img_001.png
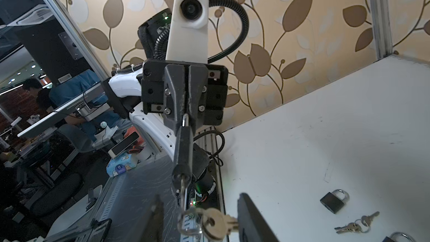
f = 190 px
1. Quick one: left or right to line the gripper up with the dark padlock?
right
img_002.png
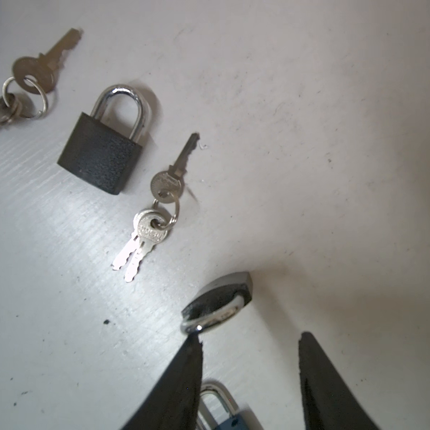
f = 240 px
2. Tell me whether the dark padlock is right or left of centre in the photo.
left
